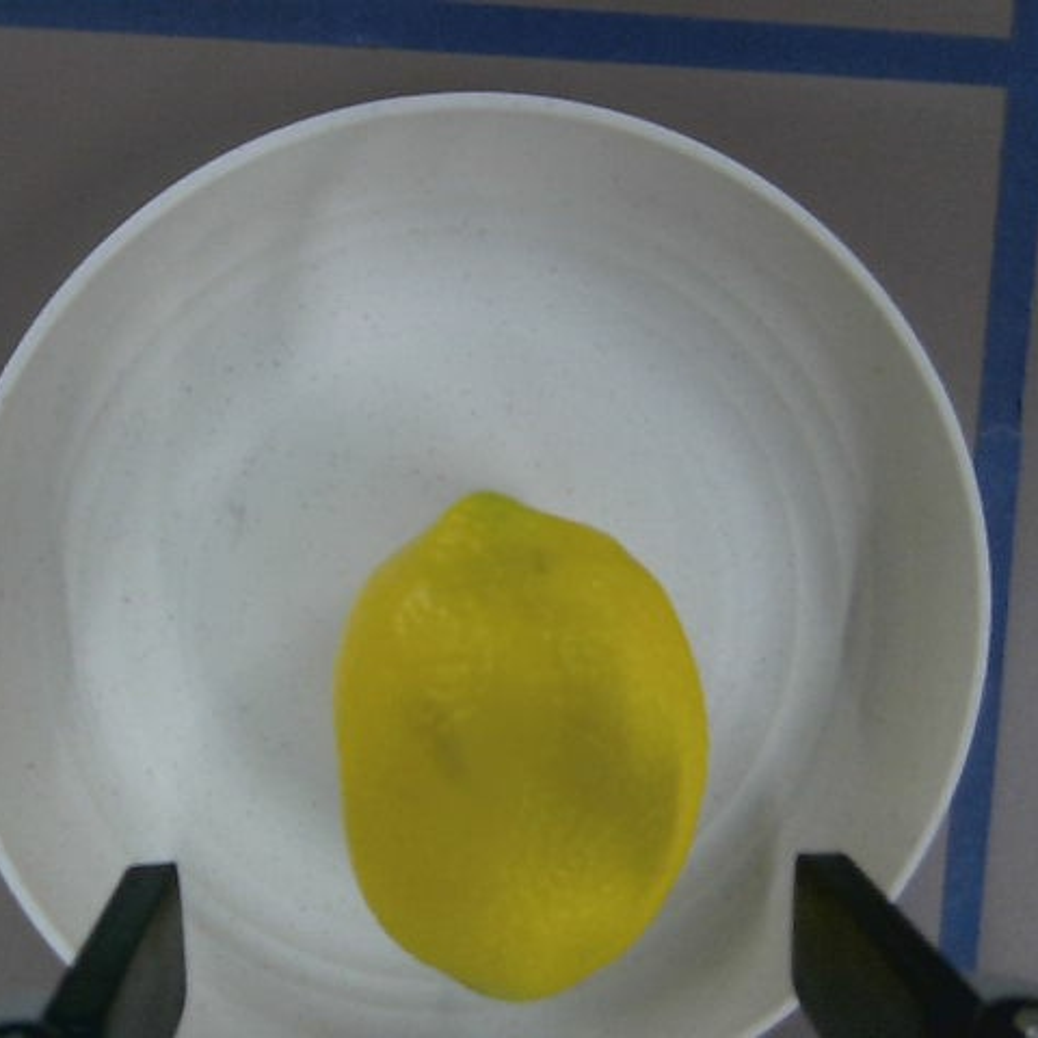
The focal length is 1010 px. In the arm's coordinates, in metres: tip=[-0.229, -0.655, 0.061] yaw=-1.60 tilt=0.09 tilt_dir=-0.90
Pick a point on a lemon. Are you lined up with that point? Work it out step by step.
Lemon: at (522, 747)
Spot straight below the gripper: (480, 881)
Gap right in the image: about 0.004 m
Gap up in the image: about 0.024 m
Image right, in the arm's axes = (cos(yaw), sin(yaw)) = (cos(-1.60), sin(-1.60)) = (-0.029, -1.000)
Image up, in the arm's axes = (-sin(yaw), cos(yaw)) = (1.000, -0.029)
Move = gap right * image right + gap up * image up = 0.004 * (-0.029, -1.000) + 0.024 * (1.000, -0.029) = (0.024, -0.005) m
Goal = tip + move = (-0.229, -0.655) + (0.024, -0.005) = (-0.205, -0.660) m
Distance to move = sqrt(0.024^2 + (-0.005)^2) = 0.025 m
Lined up (within 0.02 m)? 0.025 >= 0.02, so no
